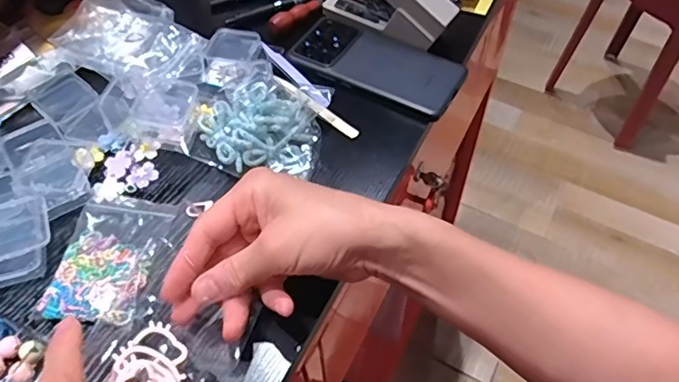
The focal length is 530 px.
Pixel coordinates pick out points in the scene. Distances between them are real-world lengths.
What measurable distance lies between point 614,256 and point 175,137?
109.0cm

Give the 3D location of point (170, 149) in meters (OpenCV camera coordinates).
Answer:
(-0.141, -0.035, 0.447)

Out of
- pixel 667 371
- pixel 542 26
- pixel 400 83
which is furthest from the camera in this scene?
pixel 542 26

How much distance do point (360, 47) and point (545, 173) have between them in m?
0.996

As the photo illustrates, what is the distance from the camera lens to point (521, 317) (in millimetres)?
330

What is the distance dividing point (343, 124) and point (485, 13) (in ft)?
0.701

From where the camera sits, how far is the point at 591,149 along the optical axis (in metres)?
1.356

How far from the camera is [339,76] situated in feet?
1.615

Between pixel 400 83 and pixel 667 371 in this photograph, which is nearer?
pixel 667 371

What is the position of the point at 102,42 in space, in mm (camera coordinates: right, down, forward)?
(-215, -135, 484)

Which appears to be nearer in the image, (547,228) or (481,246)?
(481,246)

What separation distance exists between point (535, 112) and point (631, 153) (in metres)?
0.259

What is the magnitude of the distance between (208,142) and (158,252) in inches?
3.82

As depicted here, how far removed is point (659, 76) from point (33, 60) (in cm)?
129.9

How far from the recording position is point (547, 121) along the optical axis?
1.418 meters

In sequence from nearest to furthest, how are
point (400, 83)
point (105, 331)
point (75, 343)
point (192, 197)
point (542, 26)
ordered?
1. point (75, 343)
2. point (105, 331)
3. point (192, 197)
4. point (400, 83)
5. point (542, 26)

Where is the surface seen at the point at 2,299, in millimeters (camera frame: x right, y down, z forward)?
(-231, 74, 373)

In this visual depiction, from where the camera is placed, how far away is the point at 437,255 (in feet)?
1.069

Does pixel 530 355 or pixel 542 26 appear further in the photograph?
pixel 542 26

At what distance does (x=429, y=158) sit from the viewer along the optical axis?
1508 mm

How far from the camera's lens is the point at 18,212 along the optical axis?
0.391m

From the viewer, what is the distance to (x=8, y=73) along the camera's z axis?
0.463 metres

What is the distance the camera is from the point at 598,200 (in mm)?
1272
